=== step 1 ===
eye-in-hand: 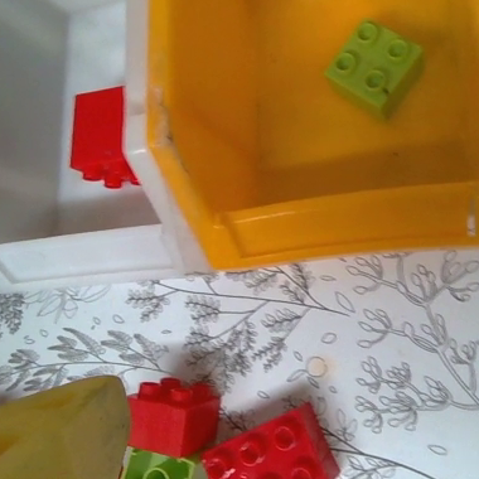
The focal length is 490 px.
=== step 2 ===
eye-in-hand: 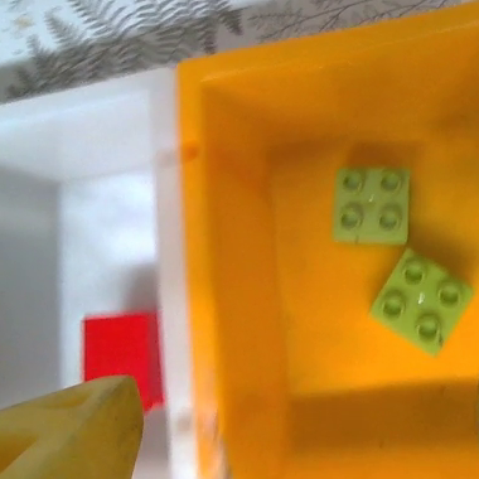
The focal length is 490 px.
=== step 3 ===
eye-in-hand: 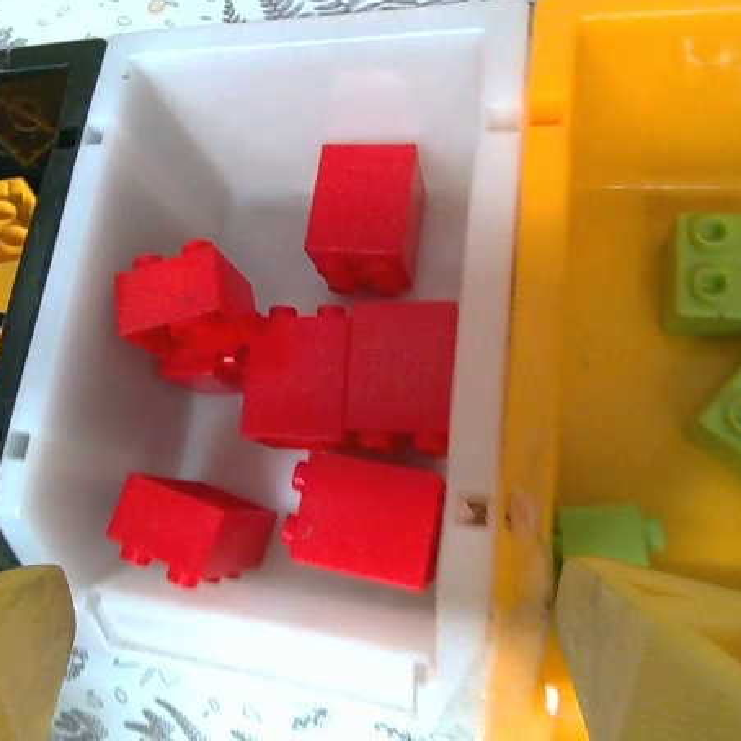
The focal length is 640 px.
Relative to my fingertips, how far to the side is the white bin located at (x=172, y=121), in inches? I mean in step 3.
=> left by 1.7
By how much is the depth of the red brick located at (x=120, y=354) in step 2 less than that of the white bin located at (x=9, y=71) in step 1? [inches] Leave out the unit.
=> 1.7
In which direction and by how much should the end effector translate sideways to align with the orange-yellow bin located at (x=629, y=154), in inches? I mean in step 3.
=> right by 3.8
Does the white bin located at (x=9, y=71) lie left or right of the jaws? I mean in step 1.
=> left
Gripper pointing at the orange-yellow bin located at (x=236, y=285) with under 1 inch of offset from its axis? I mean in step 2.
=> Nope.
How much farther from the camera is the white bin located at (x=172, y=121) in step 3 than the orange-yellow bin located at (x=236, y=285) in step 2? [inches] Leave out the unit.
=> 1.1
